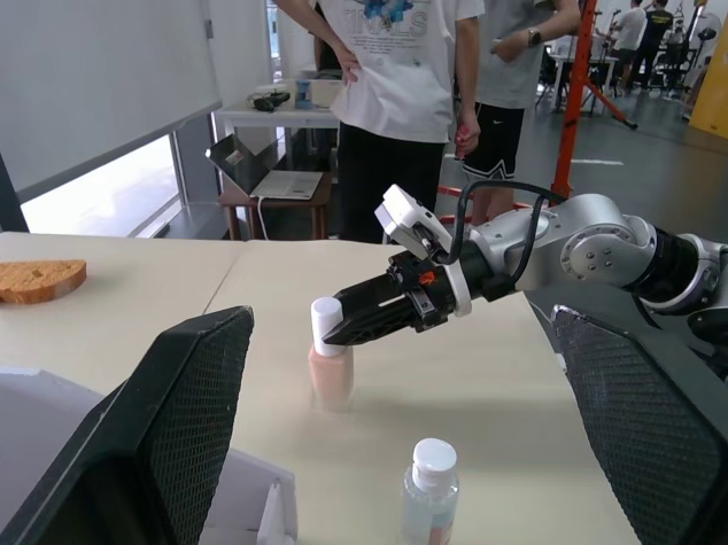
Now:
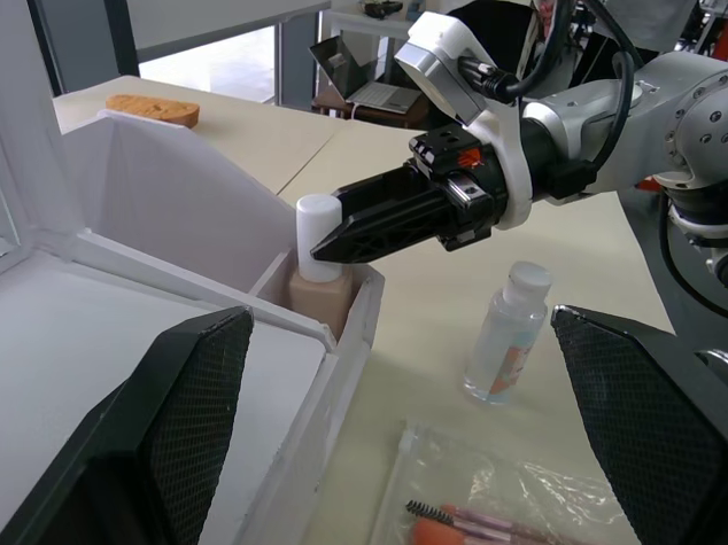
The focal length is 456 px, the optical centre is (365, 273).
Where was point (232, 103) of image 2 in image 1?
[124, 245]
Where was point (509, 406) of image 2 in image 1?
out of view
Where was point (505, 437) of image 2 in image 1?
out of view
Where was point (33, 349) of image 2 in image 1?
out of view
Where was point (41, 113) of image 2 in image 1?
out of view
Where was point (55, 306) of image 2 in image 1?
out of view
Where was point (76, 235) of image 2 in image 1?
out of view
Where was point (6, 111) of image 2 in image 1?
out of view
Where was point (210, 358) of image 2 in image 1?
on the gripper
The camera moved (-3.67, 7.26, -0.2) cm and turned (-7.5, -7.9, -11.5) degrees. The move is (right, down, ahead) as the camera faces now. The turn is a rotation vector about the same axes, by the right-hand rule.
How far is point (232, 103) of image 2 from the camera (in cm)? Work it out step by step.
Match in image 1: (124, 245)
Lens distortion: small
Without the rotation = (124, 245) rotated by (7.5, 7.9, 11.5) degrees = (210, 148)
Shift in y = 148 − 103 = 45 px
Pixels from centre = 148 − 273 = -125 px
Depth = (focal length × move down − pixels from centre × move ahead) ÷ shift = (456 × 7.26 − (-125) × (-0.2)) ÷ 45 = (3310.56 − 25) ÷ 45 = 3285.56 ÷ 45 = 73.0 cm
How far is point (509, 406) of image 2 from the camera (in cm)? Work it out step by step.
Match in image 1: out of view, so can't triangulate
Depth ≈ 29.8 cm
